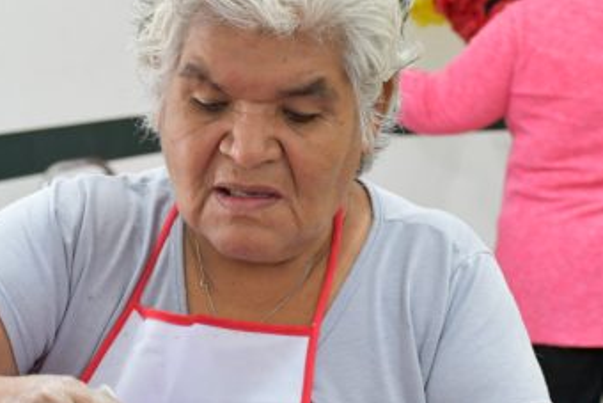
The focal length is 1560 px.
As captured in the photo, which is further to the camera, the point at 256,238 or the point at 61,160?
the point at 61,160

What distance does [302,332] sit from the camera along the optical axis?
1543 millimetres

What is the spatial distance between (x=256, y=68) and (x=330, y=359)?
0.32 metres

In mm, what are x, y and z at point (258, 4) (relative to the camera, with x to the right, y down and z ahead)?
(-37, -169, 1352)

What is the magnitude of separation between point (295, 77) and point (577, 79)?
180cm

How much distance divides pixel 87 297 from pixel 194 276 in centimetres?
11

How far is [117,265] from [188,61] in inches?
11.5

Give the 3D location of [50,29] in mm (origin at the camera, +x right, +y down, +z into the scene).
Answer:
(-813, -557, 5076)

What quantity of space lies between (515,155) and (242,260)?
1821 millimetres

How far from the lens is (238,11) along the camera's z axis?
4.47ft

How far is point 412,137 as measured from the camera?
21.4 ft

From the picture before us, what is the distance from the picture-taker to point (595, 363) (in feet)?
10.6

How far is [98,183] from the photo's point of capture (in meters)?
1.64

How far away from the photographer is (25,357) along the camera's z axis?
1.57m

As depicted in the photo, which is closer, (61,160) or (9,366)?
(9,366)

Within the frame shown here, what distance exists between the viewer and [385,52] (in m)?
1.45

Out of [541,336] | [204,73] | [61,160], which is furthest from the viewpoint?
[61,160]

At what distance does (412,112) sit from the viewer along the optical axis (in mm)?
3353

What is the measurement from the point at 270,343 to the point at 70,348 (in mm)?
221

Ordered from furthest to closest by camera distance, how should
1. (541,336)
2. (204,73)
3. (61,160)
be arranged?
1. (61,160)
2. (541,336)
3. (204,73)

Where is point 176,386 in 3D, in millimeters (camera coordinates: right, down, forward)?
(-123, 181, 1524)

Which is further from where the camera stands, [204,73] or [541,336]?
[541,336]

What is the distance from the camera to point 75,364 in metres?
1.61
